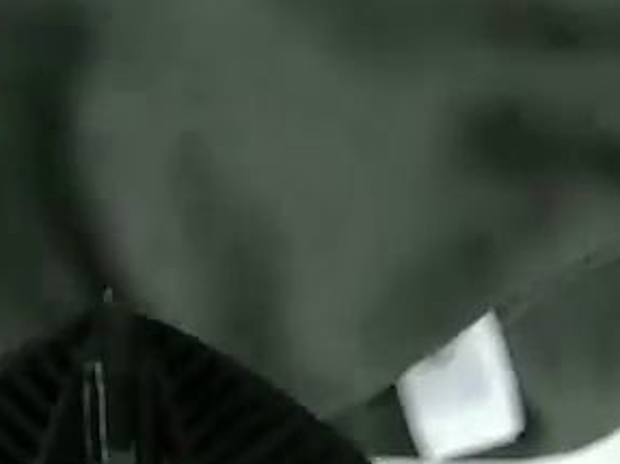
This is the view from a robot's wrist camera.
Distance between the small white tag seen at (461, 400) and the dark green shirt seen at (312, 5) please
A: 7 centimetres
B: 15 centimetres
A
What is the distance between the camera and the small white tag seen at (461, 400)?
A: 33 centimetres
B: 9 centimetres
C: 17 centimetres
D: 5 centimetres
C
How far off is the dark green shirt seen at (312, 5) from whoever took this picture?
A: 31 centimetres
B: 15 centimetres
B
What's the distance to the point at (439, 104) from the camera position?
A: 27 centimetres
B: 5 centimetres
C: 16 centimetres
D: 9 centimetres
C
distance from the point at (182, 1) to the point at (439, 104)?
A: 3 centimetres
B: 4 centimetres
B
How far back from the lens is the point at (353, 5)?
A: 34 centimetres
B: 73 centimetres
C: 160 centimetres
D: 15 centimetres
D
Can you tell how far the point at (567, 408) is from the camera?
A: 6 centimetres
B: 17 centimetres
C: 10 centimetres
B
